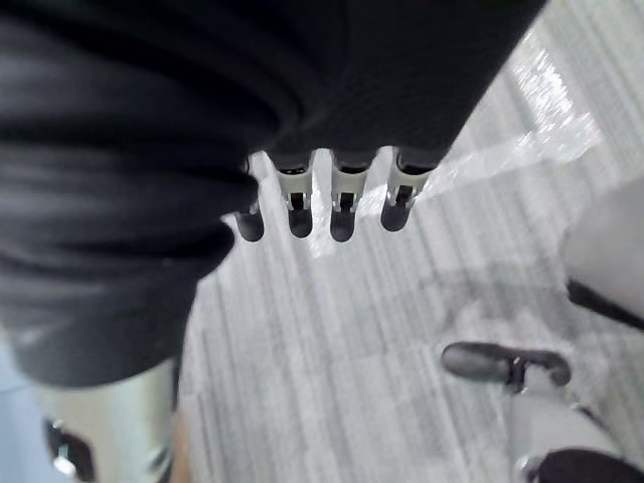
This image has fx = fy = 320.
For this image, is the camera closer to the spot at <31, 72> or not, when compared with the spot at <354, 90>?
Yes
What's the distance to the spot at <145, 464> from the camera position (mm)?
115 millimetres
Along the viewing direction, how far away is the spot at <476, 30> (mm)?
63 millimetres
Estimate the distance that separates the spot at <401, 300> and the spot at <476, 30>. Report lengths in mm.
608 millimetres
The spot at <445, 274>: less than 270 millimetres from camera?
No
